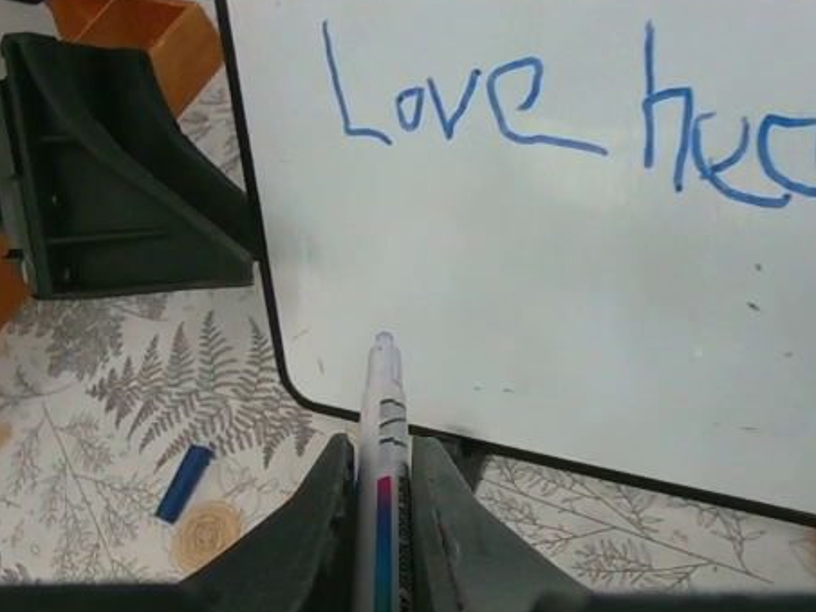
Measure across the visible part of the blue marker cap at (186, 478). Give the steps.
Real span ≈ 4.2 cm
Edges: (163, 521), (204, 446)
Apparent span = √((204 - 163)² + (521 - 446)²) = 85 px
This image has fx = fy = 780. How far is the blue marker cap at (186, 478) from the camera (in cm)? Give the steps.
Distance from the camera = focal length · real span / apparent span = 780 · 4.2 / 85 = 38.5 cm
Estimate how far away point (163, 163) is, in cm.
35.7
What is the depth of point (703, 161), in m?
0.24
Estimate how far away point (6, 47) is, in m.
0.28
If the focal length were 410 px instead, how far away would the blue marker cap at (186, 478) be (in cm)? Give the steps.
Distance from the camera = focal length · real span / apparent span = 410 · 4.2 / 85 = 20.3 cm
